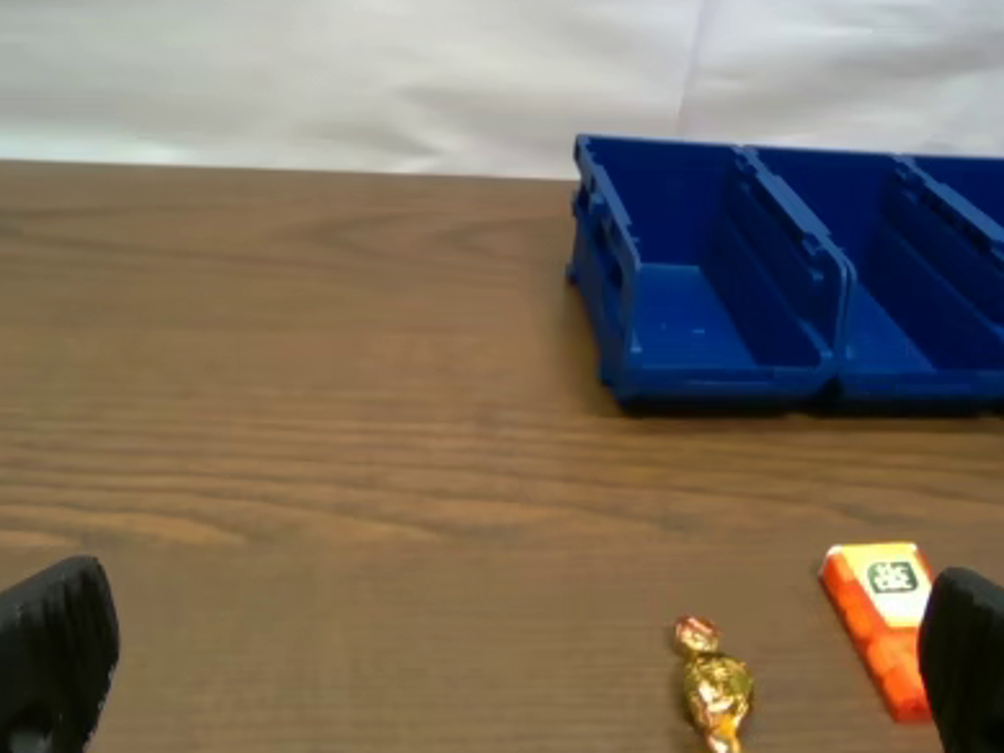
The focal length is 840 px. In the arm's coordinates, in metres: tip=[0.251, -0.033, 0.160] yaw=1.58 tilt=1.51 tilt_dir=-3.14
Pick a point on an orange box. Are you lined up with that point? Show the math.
Orange box: at (876, 578)
Going straight down, the gripper lands: below the picture
Gap right in the picture ≈ 0.141 m
Gap up in the picture ≈ 0.157 m
Picture right, in the arm's axes = (cos(yaw), sin(yaw)) = (cos(1.58), sin(1.58)) = (-0.009, 1.000)
Picture up, in the arm's axes = (-sin(yaw), cos(yaw)) = (-1.000, -0.009)
Move = gap right · picture right + gap up · picture up = 0.141 · (-0.009, 1.000) + 0.157 · (-1.000, -0.009) = (-0.158, 0.140) m
New position = tip + move = (0.251, -0.033) + (-0.158, 0.140) = (0.093, 0.107) m
Length of the move = √((-0.158)² + 0.140²) = 0.211 m
Lined up (within 0.02 m)? 0.211 ≥ 0.02, so no
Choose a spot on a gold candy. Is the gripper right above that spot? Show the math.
Gold candy: at (716, 682)
Going straight down, the gripper lands: below the picture
Gap right in the picture ≈ 0.074 m
Gap up in the picture ≈ 0.105 m
Picture right, in the arm's axes = (cos(yaw), sin(yaw)) = (cos(1.58), sin(1.58)) = (-0.009, 1.000)
Picture up, in the arm's axes = (-sin(yaw), cos(yaw)) = (-1.000, -0.009)
Move = gap right · picture right + gap up · picture up = 0.074 · (-0.009, 1.000) + 0.105 · (-1.000, -0.009) = (-0.106, 0.073) m
New position = tip + move = (0.251, -0.033) + (-0.106, 0.073) = (0.145, 0.040) m
Length of the move = √((-0.106)² + 0.073²) = 0.129 m
Lined up (within 0.02 m)? 0.129 ≥ 0.02, so no
